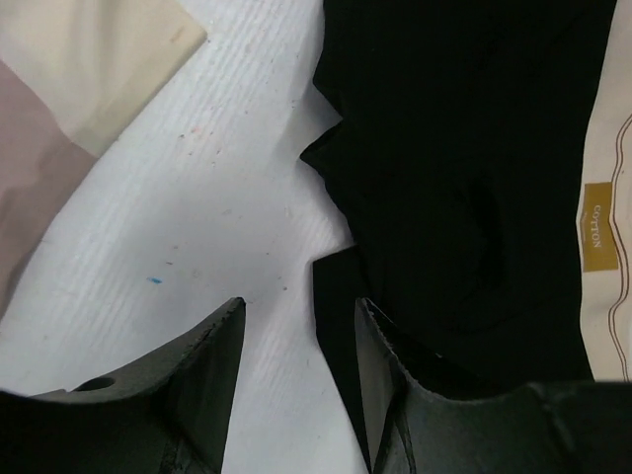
> How much further from the camera does point column 453, row 356 appear to be than point column 399, row 377?
15.6 cm
> How far away from the viewer does point column 444, row 274 sit?
22.3 cm
> dist point column 444, row 274 to point column 351, row 225?
6.6 cm
> Does the gap between the lens and point column 339, row 231 exceed 30 cm? Answer yes or no.
no
> Could you work out the distance between point column 399, row 377 and point column 424, row 312?
15.3 cm
> How far is point column 453, row 356 to point column 465, row 226?
8.0 cm
